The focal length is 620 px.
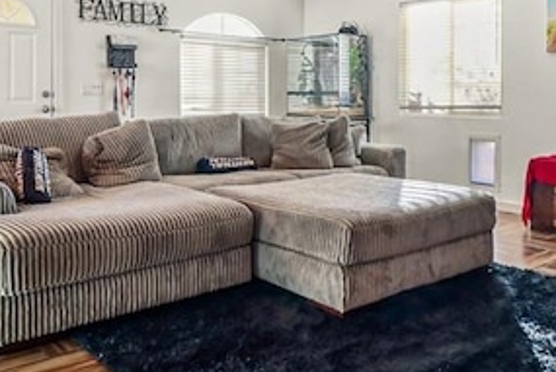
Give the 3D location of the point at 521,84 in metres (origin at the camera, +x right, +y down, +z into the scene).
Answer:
(2.16, -0.90, 5.37)

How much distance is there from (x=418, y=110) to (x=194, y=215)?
3.80 meters

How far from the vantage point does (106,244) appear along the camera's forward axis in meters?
2.80

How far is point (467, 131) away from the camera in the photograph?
231 inches

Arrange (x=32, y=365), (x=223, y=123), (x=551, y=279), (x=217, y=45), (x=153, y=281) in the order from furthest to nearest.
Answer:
(x=217, y=45), (x=223, y=123), (x=551, y=279), (x=153, y=281), (x=32, y=365)

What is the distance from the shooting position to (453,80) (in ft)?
19.6

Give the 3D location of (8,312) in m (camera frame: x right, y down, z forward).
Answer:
(-1.08, 0.50, 2.61)

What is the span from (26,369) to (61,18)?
3936mm

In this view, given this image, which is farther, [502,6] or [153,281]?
[502,6]

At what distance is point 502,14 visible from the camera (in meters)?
5.44

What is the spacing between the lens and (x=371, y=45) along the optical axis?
6628 mm

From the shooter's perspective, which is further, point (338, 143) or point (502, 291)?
point (338, 143)

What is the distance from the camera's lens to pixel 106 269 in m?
2.82

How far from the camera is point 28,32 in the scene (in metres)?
5.47

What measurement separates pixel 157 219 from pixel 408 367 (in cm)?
132

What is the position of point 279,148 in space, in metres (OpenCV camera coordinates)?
(0.02, -0.30, 4.88)

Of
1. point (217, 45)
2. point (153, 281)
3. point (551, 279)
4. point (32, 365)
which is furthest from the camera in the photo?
point (217, 45)

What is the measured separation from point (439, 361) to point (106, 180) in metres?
2.34

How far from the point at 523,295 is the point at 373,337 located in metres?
1.03

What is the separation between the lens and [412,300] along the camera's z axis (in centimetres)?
320

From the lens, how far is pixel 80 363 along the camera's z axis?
256 centimetres

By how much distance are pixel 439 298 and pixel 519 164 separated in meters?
2.72

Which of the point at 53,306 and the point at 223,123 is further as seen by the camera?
the point at 223,123
